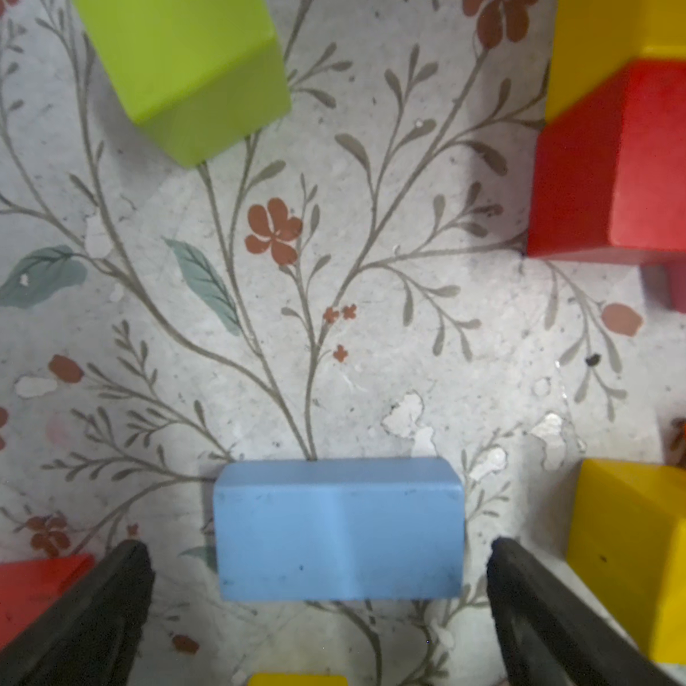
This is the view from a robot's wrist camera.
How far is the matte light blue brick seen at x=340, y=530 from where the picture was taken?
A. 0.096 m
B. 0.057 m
A. 0.096 m

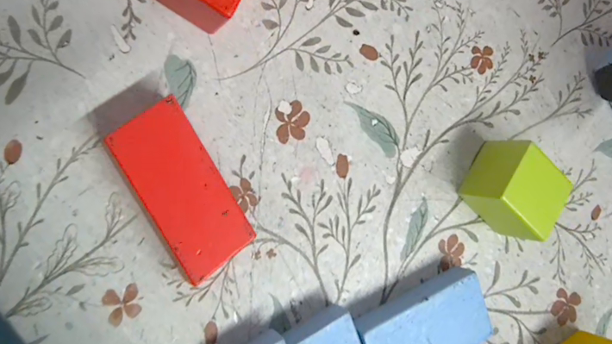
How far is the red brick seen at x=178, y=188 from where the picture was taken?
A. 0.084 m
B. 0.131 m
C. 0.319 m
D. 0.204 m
D. 0.204 m

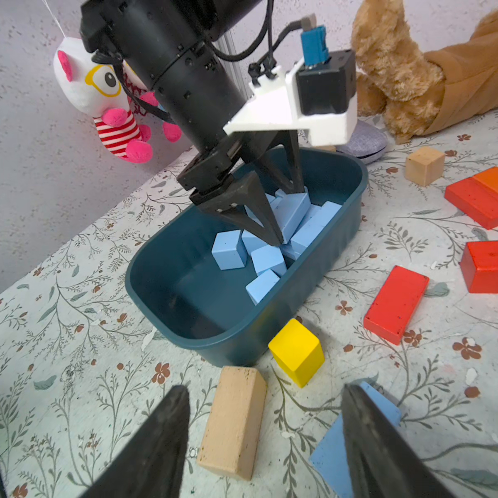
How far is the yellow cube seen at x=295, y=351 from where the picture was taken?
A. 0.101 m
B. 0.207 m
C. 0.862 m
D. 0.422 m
B. 0.207 m

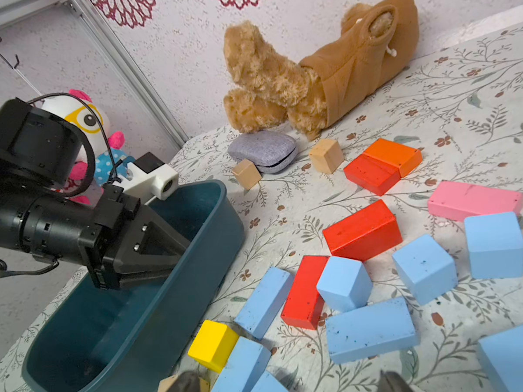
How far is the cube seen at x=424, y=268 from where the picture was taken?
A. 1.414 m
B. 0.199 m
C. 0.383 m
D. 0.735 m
B. 0.199 m

